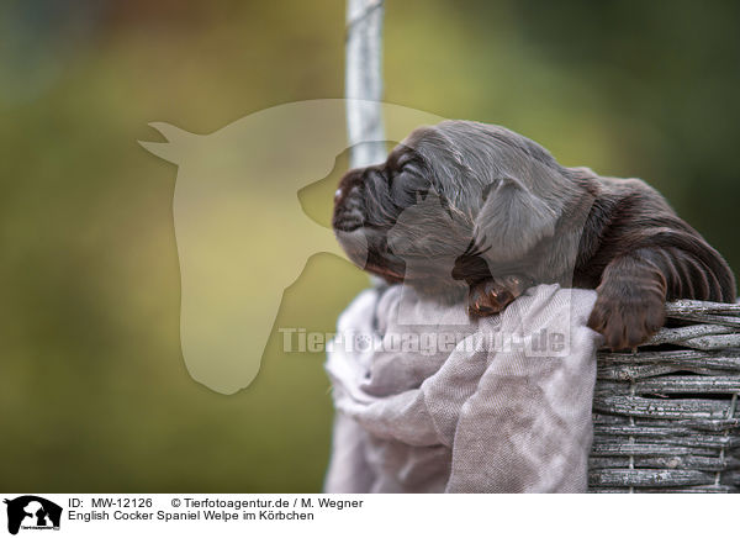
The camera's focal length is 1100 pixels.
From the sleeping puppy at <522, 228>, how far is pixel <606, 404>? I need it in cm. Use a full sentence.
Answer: In the real scene, the sleeping puppy at <522, 228> and pixel <606, 404> are separated by 7.4 centimeters, point to point.
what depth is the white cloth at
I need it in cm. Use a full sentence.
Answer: In camera coordinates, the white cloth has a depth of 43.0 centimeters.
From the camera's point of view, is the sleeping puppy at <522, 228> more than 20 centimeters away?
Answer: Yes
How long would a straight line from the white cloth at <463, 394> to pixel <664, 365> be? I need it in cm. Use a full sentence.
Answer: The straight-line distance between the white cloth at <463, 394> and pixel <664, 365> is 7.7 centimeters.
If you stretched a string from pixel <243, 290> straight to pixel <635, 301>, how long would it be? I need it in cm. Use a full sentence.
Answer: Measured point to point, pixel <243, 290> and pixel <635, 301> are 21.8 centimeters apart.
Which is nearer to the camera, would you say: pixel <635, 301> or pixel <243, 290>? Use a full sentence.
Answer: Between pixel <635, 301> and pixel <243, 290>, the one more in the foreground is pixel <635, 301>.
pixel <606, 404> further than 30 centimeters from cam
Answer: Yes
